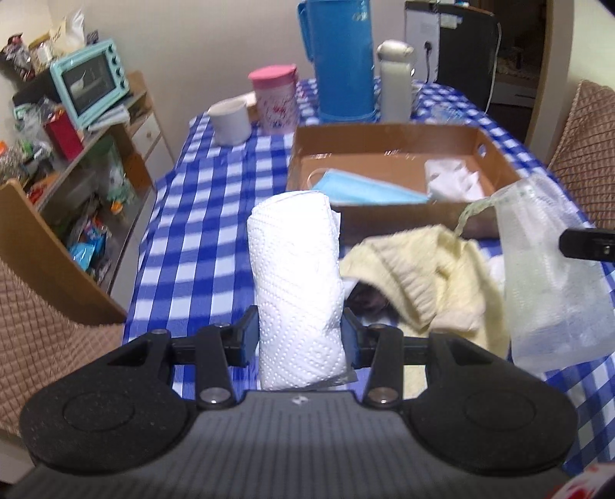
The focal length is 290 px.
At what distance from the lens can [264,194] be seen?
440 millimetres

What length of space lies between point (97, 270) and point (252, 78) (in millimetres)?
712

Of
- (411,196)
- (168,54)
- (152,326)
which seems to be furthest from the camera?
(168,54)

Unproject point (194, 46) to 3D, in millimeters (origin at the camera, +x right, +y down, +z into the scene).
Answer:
(-451, -848, 958)

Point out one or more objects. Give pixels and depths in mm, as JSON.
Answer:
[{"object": "folded white paper towel", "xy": [298, 276], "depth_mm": 144}, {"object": "blue face mask", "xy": [365, 190], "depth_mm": 409}, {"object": "crumpled white cloth", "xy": [454, 180], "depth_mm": 335}, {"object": "shallow cardboard box", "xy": [396, 140], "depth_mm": 454}, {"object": "pale yellow knitted cloth", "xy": [423, 276], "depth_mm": 246}]

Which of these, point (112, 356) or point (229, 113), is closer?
point (112, 356)

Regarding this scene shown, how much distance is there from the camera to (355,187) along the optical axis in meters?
0.417

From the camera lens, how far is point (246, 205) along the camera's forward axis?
0.426 metres

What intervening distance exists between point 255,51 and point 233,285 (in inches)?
44.04

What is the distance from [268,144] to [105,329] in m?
0.680

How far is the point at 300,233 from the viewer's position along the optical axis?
15.6cm

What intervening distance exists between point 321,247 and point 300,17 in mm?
558

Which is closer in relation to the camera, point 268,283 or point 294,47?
point 268,283

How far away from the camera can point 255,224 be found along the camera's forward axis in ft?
0.555

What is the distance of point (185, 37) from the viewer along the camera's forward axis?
0.916 meters

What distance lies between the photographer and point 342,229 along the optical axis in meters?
0.328

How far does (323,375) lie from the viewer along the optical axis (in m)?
0.123

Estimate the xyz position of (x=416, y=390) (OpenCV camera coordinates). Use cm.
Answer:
(10.4, 13.1, 21.6)
